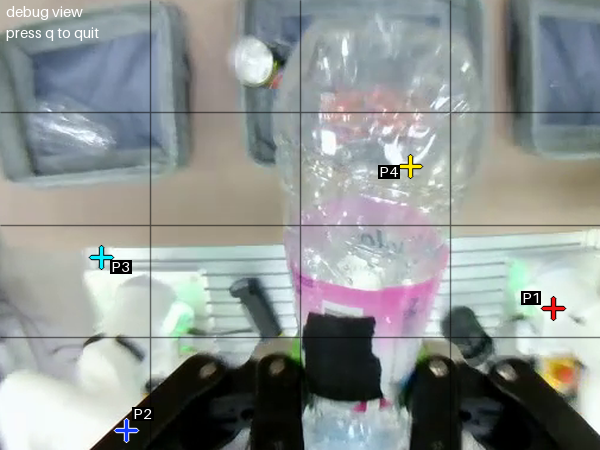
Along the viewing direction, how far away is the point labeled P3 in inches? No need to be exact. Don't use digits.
Thirty-one inches.

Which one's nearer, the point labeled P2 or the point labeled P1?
The point labeled P2.

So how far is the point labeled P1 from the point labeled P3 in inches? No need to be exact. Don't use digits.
Thirty-four inches.

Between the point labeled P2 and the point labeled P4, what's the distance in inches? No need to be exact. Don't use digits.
Three inches.

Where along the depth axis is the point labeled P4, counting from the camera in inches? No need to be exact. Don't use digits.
Three inches.

